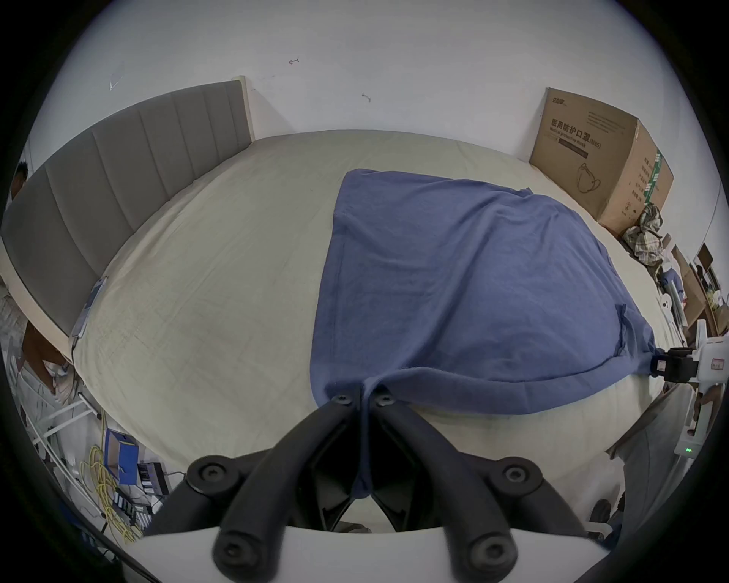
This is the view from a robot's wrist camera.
the spot at <212, 409> depth from viewpoint (inches): 5.4
3D distance between the spot at <316, 383> and the spot at <262, 268> (inches): 6.1
estimated depth of the spot at <262, 268> (inches): 9.4
d(the spot at <223, 126>, the spot at <212, 409>) (inches): 39.2
